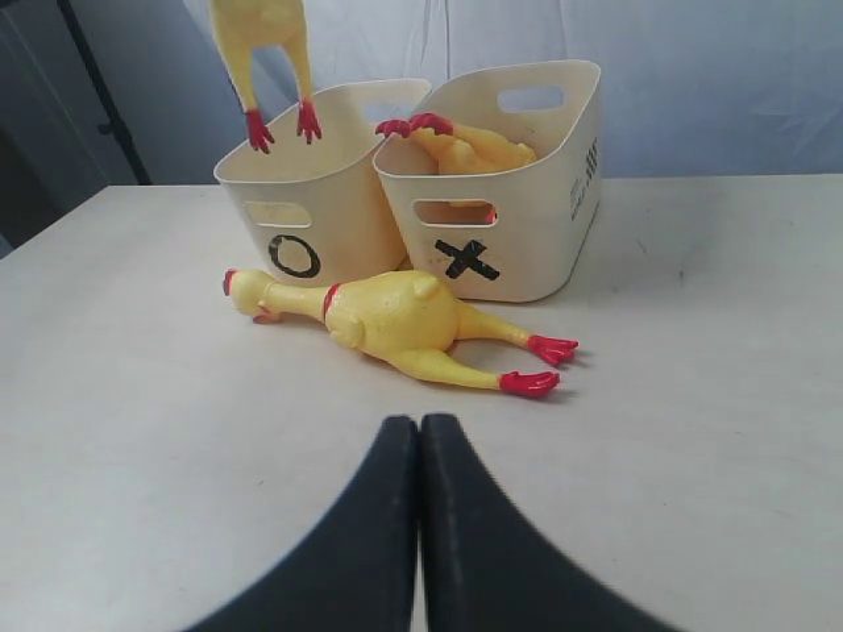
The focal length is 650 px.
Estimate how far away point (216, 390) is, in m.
0.61
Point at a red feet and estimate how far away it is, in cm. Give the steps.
Position in the image: (536, 385)
Endpoints: (499, 385), (556, 385)
Size in the image = 556 - 499 = 57 px
Real size ~ 4.4 cm
Distance = focal length * real size / size in the image = 650 * 4.4 / 57 = 50.2 cm
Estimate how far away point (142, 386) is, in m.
0.65
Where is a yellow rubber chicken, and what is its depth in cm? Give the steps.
Position in the image: (402, 316)
Endpoints: (383, 360), (415, 270)
Size in the image = sqrt((415 - 383)**2 + (360 - 270)**2) = 96 px
Real size ~ 8.2 cm
Distance = focal length * real size / size in the image = 650 * 8.2 / 96 = 55.5 cm
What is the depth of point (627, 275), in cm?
60.4
